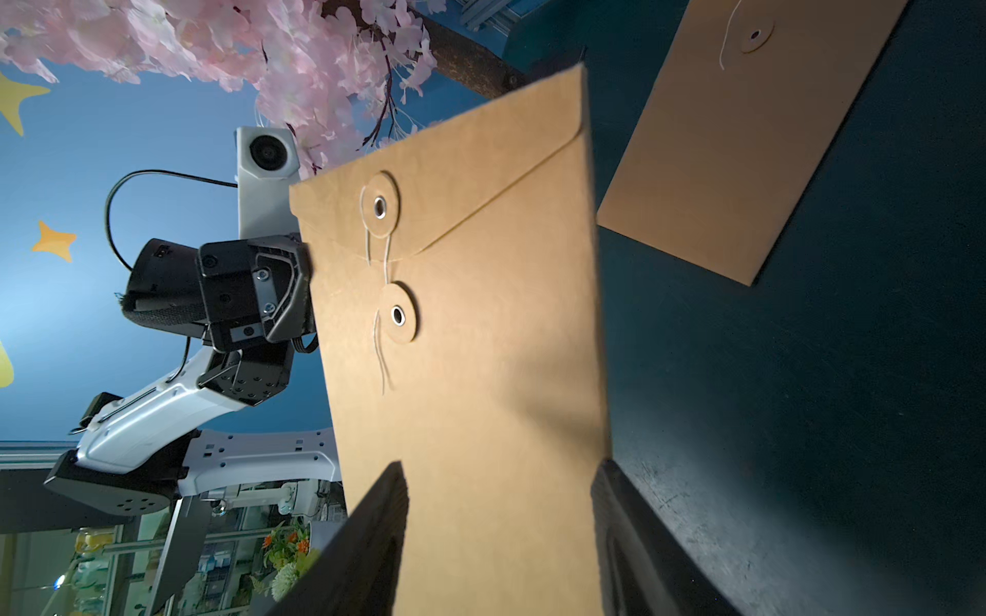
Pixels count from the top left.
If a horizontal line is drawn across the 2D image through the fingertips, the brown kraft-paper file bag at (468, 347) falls above it.
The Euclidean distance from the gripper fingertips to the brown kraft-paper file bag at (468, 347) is 4.3 cm.
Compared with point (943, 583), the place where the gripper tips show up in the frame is higher.
